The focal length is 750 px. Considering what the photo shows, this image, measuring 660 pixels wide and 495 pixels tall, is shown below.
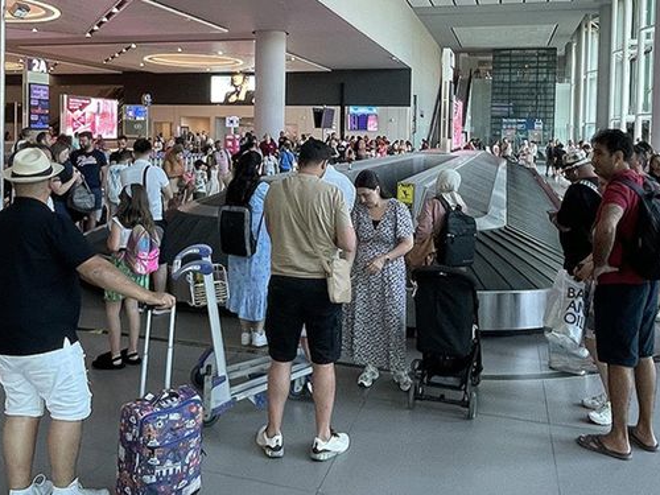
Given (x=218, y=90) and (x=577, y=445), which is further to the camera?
(x=218, y=90)

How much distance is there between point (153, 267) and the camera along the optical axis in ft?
17.3

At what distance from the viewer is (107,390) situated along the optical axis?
507cm

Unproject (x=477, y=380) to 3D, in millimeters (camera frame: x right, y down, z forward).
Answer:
(972, 880, 4951)

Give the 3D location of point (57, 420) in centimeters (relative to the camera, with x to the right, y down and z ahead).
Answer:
(-115, 73, 317)

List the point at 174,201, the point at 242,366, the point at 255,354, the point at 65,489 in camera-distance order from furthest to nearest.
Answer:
1. the point at 174,201
2. the point at 255,354
3. the point at 242,366
4. the point at 65,489

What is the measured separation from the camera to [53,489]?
129 inches

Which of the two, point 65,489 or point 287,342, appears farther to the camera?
point 287,342

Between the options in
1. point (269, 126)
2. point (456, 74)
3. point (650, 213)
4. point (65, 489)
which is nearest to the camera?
point (65, 489)

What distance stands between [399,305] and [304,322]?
1309 mm

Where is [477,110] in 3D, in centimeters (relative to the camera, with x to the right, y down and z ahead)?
(1065, -993, 5424)

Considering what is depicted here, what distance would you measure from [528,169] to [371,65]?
1101cm

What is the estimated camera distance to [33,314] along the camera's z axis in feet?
9.91

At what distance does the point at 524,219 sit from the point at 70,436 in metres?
10.0

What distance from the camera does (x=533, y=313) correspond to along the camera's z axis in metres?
7.20

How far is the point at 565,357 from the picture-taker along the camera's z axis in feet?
18.1

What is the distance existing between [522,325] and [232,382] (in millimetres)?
3275

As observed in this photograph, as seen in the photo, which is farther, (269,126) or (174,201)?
(269,126)

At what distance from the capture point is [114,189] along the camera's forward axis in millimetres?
10664

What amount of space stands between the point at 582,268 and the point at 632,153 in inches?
27.1

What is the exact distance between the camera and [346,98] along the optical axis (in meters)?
36.4

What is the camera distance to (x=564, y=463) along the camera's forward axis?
4.10 metres

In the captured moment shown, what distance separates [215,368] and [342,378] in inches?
58.3
